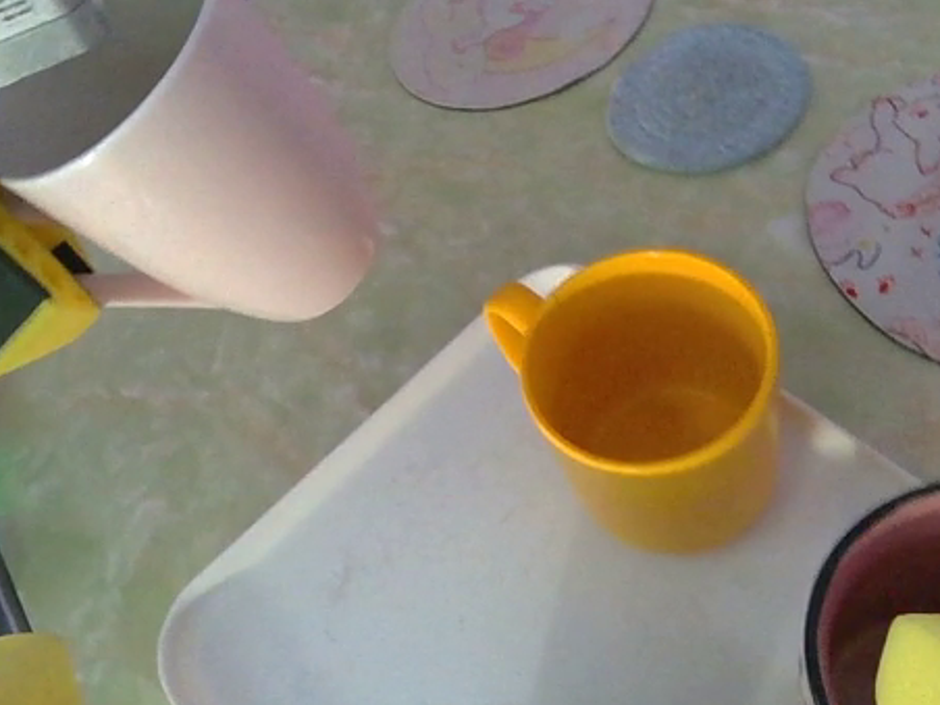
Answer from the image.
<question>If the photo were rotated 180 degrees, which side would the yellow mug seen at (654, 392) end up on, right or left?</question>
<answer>left</answer>
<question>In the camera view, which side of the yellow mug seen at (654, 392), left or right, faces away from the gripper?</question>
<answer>right</answer>
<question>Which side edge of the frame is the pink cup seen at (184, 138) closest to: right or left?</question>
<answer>left</answer>
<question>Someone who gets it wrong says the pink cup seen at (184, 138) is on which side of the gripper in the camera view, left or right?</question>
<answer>right</answer>
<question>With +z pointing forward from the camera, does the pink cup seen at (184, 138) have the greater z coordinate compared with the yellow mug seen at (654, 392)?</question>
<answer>no</answer>
